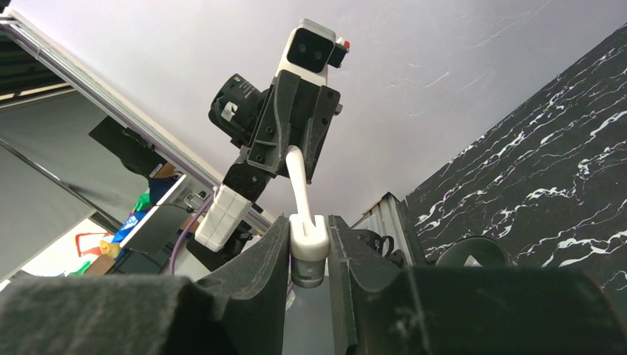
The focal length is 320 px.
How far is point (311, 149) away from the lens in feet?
0.920

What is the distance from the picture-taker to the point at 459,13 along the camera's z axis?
0.659 meters

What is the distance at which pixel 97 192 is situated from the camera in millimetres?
2958

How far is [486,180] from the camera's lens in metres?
0.596

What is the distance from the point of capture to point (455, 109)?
744 millimetres

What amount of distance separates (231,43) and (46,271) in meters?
2.626

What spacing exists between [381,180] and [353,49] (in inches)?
13.08

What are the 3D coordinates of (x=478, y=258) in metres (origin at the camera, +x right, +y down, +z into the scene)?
(0.194, 0.092, 0.377)

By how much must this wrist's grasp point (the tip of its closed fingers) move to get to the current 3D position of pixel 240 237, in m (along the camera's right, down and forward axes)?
(-0.136, 0.092, 0.477)

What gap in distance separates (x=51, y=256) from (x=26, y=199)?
1.940 ft

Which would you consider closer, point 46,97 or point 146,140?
point 146,140

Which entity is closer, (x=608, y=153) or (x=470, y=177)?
(x=608, y=153)

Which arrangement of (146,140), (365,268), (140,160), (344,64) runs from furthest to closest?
(140,160) → (146,140) → (344,64) → (365,268)

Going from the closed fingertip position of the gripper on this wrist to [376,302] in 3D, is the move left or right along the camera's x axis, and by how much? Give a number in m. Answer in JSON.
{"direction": "right", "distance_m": 0.017}

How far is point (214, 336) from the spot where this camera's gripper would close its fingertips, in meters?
0.107

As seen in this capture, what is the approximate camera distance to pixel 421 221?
66.7 centimetres

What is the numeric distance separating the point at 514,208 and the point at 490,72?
0.354 meters

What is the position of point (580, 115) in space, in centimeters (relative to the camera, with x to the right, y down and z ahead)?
(44.0, -10.7, 52.3)

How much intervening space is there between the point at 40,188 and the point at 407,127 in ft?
10.596

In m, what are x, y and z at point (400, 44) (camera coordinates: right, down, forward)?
(0.187, -0.297, 0.693)

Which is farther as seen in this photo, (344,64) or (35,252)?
(35,252)

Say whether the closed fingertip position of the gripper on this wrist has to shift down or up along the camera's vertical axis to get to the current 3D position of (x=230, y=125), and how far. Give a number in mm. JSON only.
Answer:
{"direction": "up", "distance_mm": 87}

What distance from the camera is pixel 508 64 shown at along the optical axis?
692mm

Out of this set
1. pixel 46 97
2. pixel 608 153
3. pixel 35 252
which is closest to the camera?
pixel 608 153

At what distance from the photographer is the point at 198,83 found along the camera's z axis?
29.97 inches

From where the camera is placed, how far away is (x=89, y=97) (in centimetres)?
76.1

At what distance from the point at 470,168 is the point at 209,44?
630 mm
